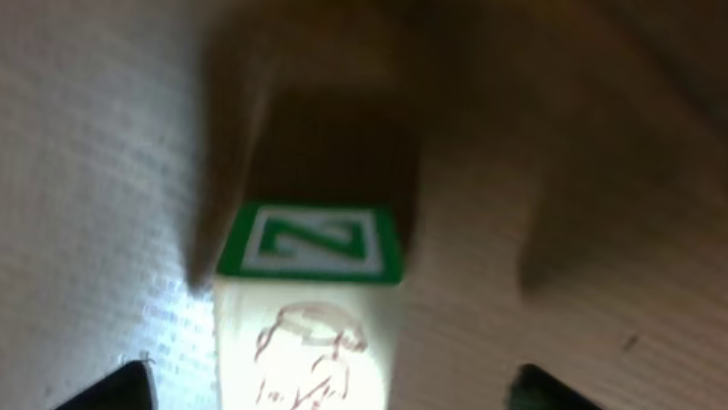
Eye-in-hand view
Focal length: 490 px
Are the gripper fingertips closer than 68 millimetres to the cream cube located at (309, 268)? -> Yes
